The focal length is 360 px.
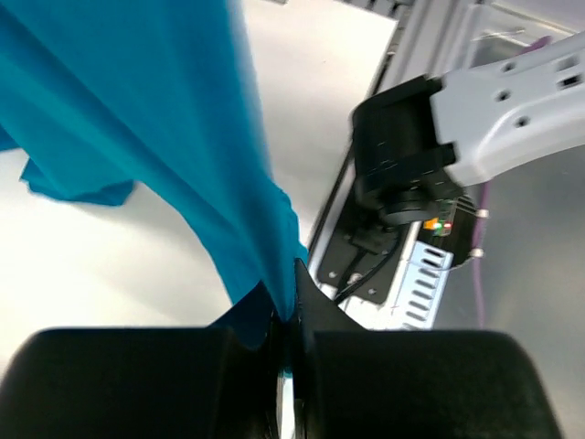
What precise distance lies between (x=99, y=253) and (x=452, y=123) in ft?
1.076

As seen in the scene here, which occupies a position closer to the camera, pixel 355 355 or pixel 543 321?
pixel 355 355

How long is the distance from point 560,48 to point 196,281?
318 mm

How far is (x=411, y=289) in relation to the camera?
345mm

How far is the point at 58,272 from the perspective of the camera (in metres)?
0.341

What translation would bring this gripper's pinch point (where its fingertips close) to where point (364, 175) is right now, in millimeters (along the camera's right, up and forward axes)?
(50, 52, 93)

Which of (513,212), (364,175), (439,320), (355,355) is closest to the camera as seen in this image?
(355,355)

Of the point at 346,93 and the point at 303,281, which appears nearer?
the point at 303,281

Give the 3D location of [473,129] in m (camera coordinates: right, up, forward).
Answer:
(0.102, 0.053, 0.201)

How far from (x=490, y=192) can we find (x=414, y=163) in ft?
0.673

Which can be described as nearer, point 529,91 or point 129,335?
point 129,335

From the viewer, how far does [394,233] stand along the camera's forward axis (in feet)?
1.153

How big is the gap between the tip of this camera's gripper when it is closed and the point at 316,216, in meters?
0.219

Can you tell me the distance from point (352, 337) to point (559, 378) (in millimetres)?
402

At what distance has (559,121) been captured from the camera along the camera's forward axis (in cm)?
18.1

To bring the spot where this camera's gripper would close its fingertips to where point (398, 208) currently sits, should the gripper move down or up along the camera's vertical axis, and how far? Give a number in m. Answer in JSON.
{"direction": "up", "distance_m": 0.029}

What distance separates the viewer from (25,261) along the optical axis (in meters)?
0.342

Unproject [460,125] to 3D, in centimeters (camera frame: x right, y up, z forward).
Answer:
(9.7, 5.7, 20.7)

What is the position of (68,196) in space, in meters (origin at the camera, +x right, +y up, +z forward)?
(-0.222, 0.026, 0.347)

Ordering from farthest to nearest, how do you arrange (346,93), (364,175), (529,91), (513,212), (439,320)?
(346,93), (513,212), (439,320), (364,175), (529,91)

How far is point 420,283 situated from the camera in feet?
1.136

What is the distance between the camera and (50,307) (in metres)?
0.332

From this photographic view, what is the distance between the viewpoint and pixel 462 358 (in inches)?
1.31

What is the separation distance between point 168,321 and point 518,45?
0.504 m

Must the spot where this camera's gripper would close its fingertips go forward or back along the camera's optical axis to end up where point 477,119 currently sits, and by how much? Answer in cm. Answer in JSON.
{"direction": "forward", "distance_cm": 5.2}

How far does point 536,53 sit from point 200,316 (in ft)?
1.042

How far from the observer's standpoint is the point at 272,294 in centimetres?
10.3
